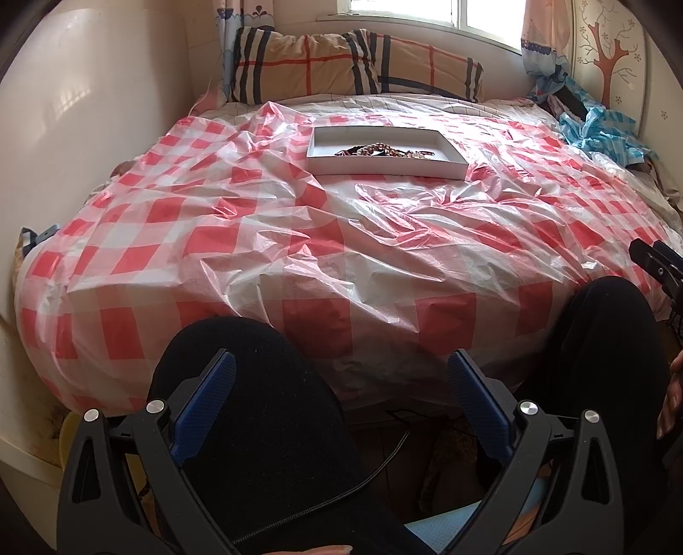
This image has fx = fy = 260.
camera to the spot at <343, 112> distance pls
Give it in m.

About 0.795 m.

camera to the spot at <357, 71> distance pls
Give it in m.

About 0.856 m.

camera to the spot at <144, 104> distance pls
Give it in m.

About 0.615 m.

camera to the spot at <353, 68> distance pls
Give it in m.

About 0.844 m.

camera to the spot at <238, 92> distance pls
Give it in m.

About 0.849 m.

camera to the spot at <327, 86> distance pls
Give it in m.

About 0.877 m.

